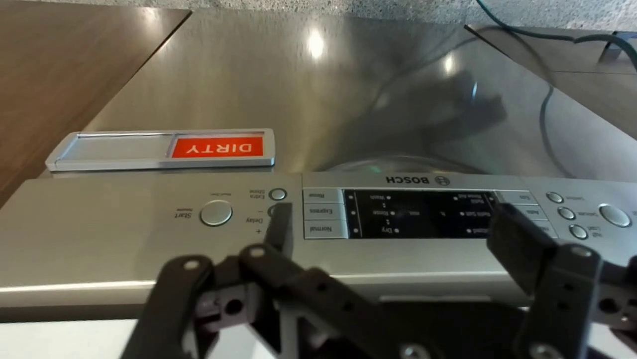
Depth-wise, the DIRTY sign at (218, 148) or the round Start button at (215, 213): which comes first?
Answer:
the round Start button
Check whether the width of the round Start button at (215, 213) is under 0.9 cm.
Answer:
no
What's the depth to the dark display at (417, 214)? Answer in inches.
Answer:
10.2 in
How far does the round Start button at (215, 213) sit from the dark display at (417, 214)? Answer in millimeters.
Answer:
139 mm
